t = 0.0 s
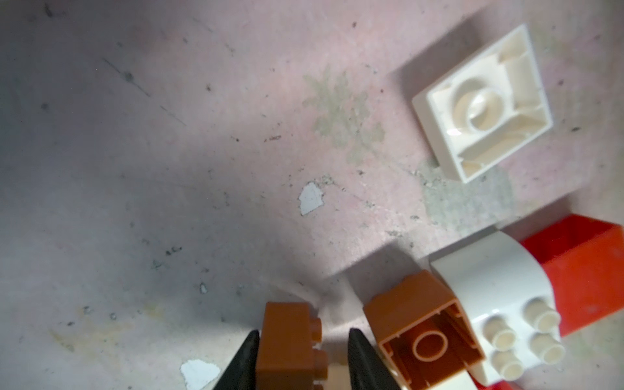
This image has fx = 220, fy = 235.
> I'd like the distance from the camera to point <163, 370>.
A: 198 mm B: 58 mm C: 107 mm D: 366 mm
C: 107 mm
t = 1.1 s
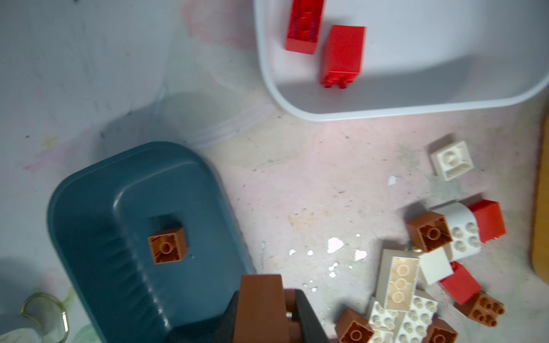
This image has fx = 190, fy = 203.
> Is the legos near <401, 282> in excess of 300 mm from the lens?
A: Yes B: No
B: No
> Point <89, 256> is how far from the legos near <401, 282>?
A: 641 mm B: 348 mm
B: 348 mm
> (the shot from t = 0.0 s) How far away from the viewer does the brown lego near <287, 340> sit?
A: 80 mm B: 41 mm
A: 80 mm
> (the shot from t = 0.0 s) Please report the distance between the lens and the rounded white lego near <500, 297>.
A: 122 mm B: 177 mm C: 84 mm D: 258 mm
C: 84 mm
